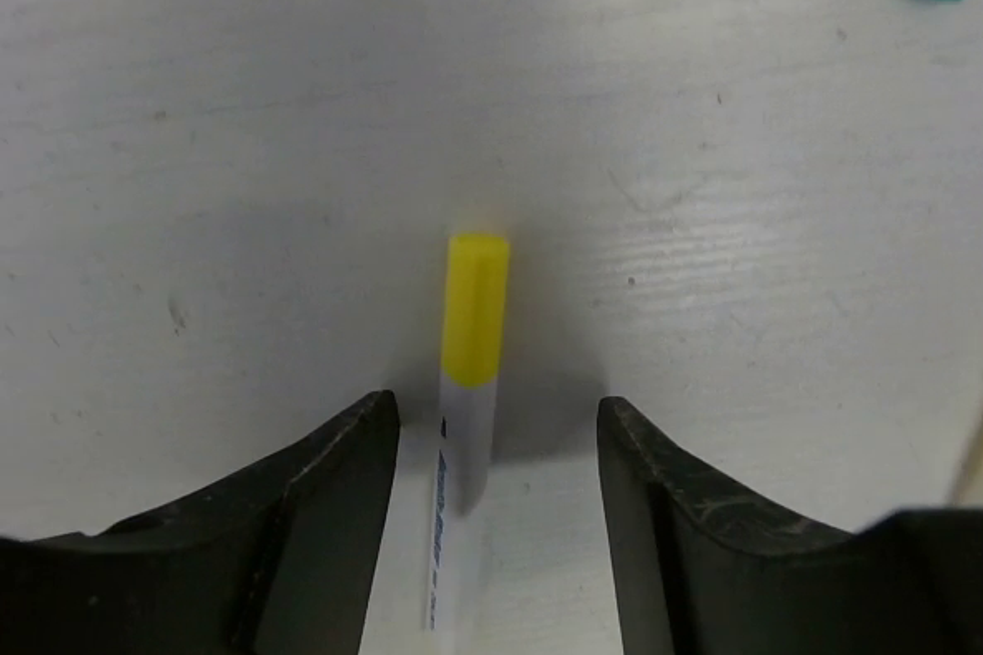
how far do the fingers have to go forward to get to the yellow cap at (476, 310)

0.8 centimeters.

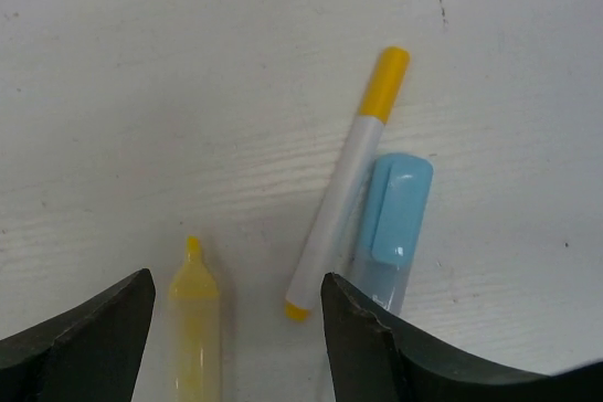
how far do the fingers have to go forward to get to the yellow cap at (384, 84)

8.2 centimeters.

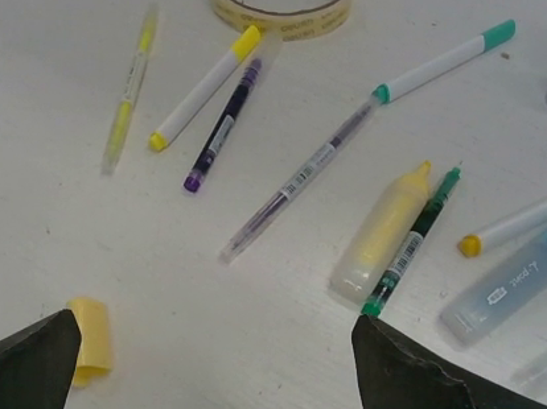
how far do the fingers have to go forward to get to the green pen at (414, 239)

12.0 centimeters.

